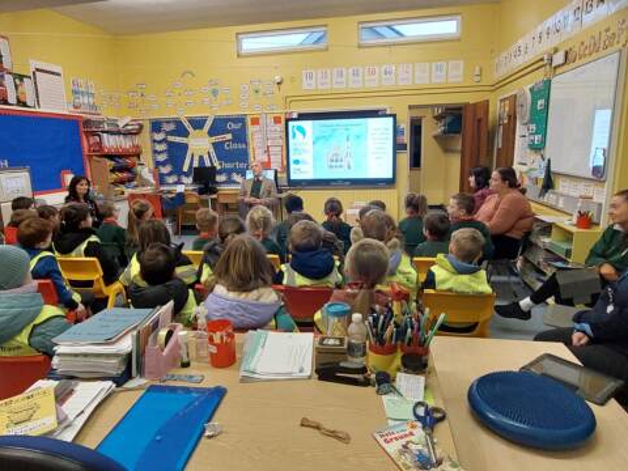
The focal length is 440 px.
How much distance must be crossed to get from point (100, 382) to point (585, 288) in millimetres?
2760

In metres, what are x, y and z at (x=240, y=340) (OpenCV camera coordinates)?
(-0.26, 0.36, 1.51)

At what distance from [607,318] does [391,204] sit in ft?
16.6

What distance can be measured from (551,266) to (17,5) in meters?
6.09

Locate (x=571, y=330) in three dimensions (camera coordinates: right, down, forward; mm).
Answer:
(1297, 481, 2313)

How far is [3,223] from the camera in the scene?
181 inches

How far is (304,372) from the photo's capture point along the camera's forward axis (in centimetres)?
129

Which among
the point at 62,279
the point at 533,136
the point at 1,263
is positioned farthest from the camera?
the point at 533,136

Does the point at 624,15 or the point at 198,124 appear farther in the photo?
the point at 198,124

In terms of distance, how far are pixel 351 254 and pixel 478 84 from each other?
6.11 meters

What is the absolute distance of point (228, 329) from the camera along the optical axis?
1353mm

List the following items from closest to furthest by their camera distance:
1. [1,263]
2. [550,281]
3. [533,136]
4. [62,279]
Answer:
[1,263]
[62,279]
[550,281]
[533,136]

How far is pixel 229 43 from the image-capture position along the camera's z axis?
7.31m

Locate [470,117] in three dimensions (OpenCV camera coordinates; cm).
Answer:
(242, -184, 704)

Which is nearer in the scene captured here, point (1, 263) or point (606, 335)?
point (1, 263)

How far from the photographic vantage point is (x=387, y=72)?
7118 millimetres

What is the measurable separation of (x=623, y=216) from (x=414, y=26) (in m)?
5.23

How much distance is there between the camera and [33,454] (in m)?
0.61

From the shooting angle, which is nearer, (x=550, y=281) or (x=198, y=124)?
(x=550, y=281)

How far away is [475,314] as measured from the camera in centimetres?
234

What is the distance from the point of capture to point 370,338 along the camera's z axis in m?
1.27

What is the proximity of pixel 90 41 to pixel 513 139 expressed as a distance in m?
6.54

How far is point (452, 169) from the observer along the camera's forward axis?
968 cm
